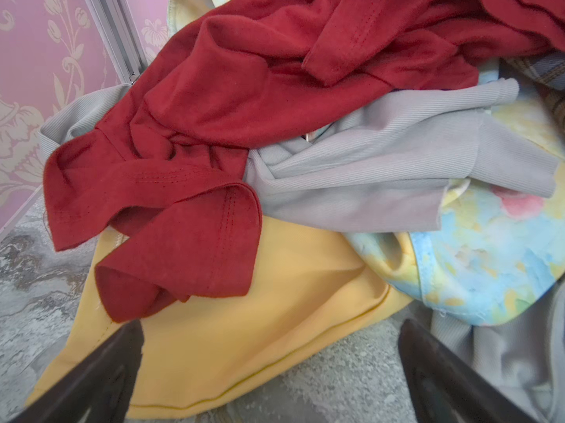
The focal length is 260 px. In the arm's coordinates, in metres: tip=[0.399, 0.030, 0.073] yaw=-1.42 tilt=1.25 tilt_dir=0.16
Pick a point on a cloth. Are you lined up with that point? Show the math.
Cloth: pixel (219, 345)
Spot straight below the gripper: (270, 367)
Gap right in the image ≈ -0.027 m
Gap up in the image ≈ 0.012 m
Image right, in the arm's axes = (cos(yaw), sin(yaw)) = (cos(-1.42), sin(-1.42)) = (0.150, -0.989)
Image up, in the arm's axes = (-sin(yaw), cos(yaw)) = (0.989, 0.150)
Move = gap right * image right + gap up * image up = -0.027 * (0.150, -0.989) + 0.012 * (0.989, 0.150) = (0.008, 0.029) m
New position = tip + move = (0.399, 0.030) + (0.008, 0.029) = (0.407, 0.059) m
Length of the move = sqrt(0.008^2 + 0.029^2) = 0.030 m
Lined up (within 0.02 m)? 0.030 >= 0.02, so no
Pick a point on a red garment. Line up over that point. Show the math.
Red garment: pixel (342, 30)
Spot straight below the gripper: (270, 367)
Gap right in the image ≈ 0.047 m
Gap up in the image ≈ 0.144 m
Image right, in the arm's axes = (cos(yaw), sin(yaw)) = (cos(-1.42), sin(-1.42)) = (0.150, -0.989)
Image up, in the arm's axes = (-sin(yaw), cos(yaw)) = (0.989, 0.150)
Move = gap right * image right + gap up * image up = 0.047 * (0.150, -0.989) + 0.144 * (0.989, 0.150) = (0.149, -0.025) m
New position = tip + move = (0.399, 0.030) + (0.149, -0.025) = (0.548, 0.005) m
Length of the move = sqrt(0.149^2 + (-0.025)^2) = 0.151 m
Lined up before moving (within 0.02 m)? 0.151 >= 0.02, so no
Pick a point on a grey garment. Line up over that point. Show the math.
Grey garment: pixel (365, 180)
Spot straight below the gripper: (270, 367)
Gap right in the image ≈ 0.059 m
Gap up in the image ≈ 0.083 m
Image right, in the arm's axes = (cos(yaw), sin(yaw)) = (cos(-1.42), sin(-1.42)) = (0.150, -0.989)
Image up, in the arm's axes = (-sin(yaw), cos(yaw)) = (0.989, 0.150)
Move = gap right * image right + gap up * image up = 0.059 * (0.150, -0.989) + 0.083 * (0.989, 0.150) = (0.091, -0.046) m
New position = tip + move = (0.399, 0.030) + (0.091, -0.046) = (0.490, -0.016) m
Length of the move = sqrt(0.091^2 + (-0.046)^2) = 0.102 m
Lined up before moving (within 0.02 m)? 0.102 >= 0.02, so no
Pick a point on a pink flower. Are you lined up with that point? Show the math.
Pink flower: pixel (522, 206)
Spot straight below the gripper: (270, 367)
Gap right in the image ≈ 0.147 m
Gap up in the image ≈ 0.066 m
Image right, in the arm's axes = (cos(yaw), sin(yaw)) = (cos(-1.42), sin(-1.42)) = (0.150, -0.989)
Image up, in the arm's axes = (-sin(yaw), cos(yaw)) = (0.989, 0.150)
Move = gap right * image right + gap up * image up = 0.147 * (0.150, -0.989) + 0.066 * (0.989, 0.150) = (0.087, -0.135) m
New position = tip + move = (0.399, 0.030) + (0.087, -0.135) = (0.486, -0.105) m
Length of the move = sqrt(0.087^2 + (-0.135)^2) = 0.161 m
Lined up (within 0.02 m)? 0.161 >= 0.02, so no
